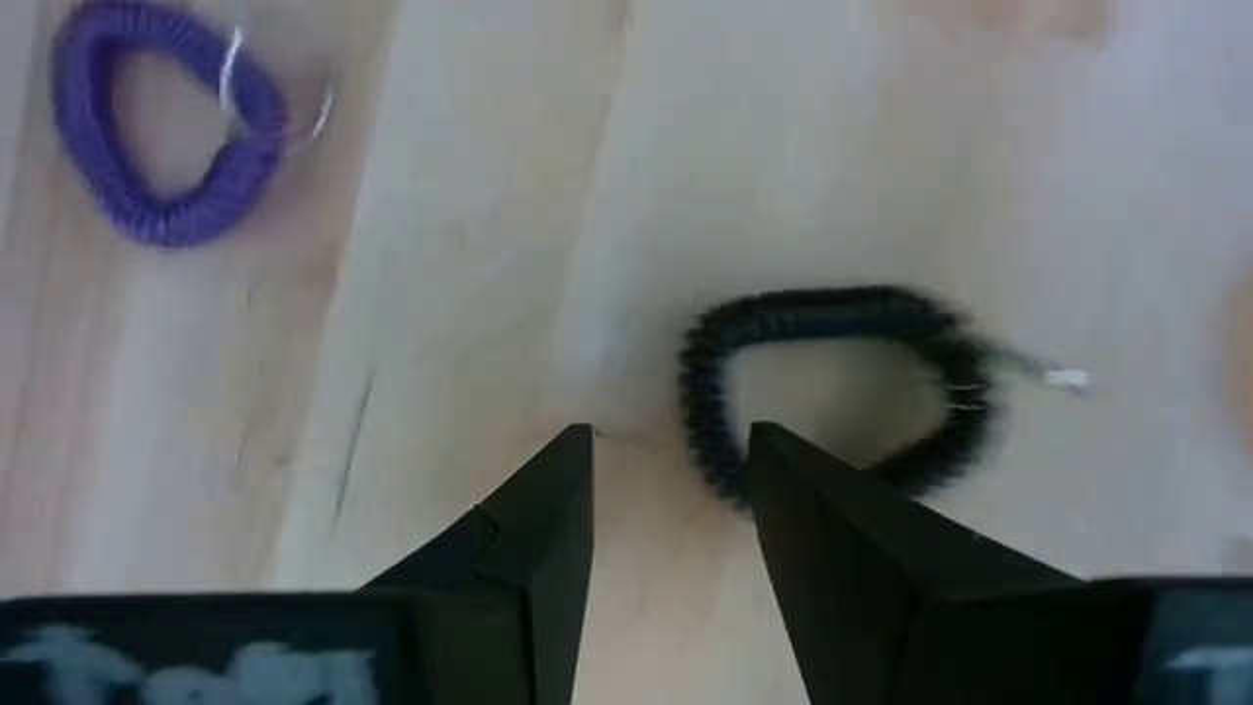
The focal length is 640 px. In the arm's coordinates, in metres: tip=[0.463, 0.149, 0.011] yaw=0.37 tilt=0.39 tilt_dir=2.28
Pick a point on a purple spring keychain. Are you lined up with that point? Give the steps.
Purple spring keychain: pixel (141, 32)
Where the gripper would land: (688, 453)
Offset right in the picture ≈ -0.103 m
Offset up in the picture ≈ 0.078 m
Picture right, in the arm's axes = (cos(yaw), sin(yaw)) = (cos(0.37), sin(0.37)) = (0.932, 0.362)
Picture up, in the arm's axes = (-sin(yaw), cos(yaw)) = (-0.362, 0.932)
Move = offset right * picture right + offset up * picture up = -0.103 * (0.932, 0.362) + 0.078 * (-0.362, 0.932) = (-0.124, 0.035) m
Goal = tip + move = (0.463, 0.149) + (-0.124, 0.035) = (0.339, 0.184) m
Length of the move = sqrt((-0.124)^2 + 0.035^2) = 0.129 m
Lined up (within 0.02 m)? 0.129 >= 0.02, so no
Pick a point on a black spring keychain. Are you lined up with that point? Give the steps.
Black spring keychain: pixel (889, 314)
Where the gripper would land: (688, 453)
Offset right in the picture ≈ 0.035 m
Offset up in the picture ≈ 0.025 m
Picture right, in the arm's axes = (cos(yaw), sin(yaw)) = (cos(0.37), sin(0.37)) = (0.932, 0.362)
Picture up, in the arm's axes = (-sin(yaw), cos(yaw)) = (-0.362, 0.932)
Move = offset right * picture right + offset up * picture up = 0.035 * (0.932, 0.362) + 0.025 * (-0.362, 0.932) = (0.024, 0.036) m
Goal = tip + move = (0.463, 0.149) + (0.024, 0.036) = (0.487, 0.185) m
Length of the move = sqrt(0.024^2 + 0.036^2) = 0.043 m
Lined up (within 0.02 m)? 0.043 >= 0.02, so no
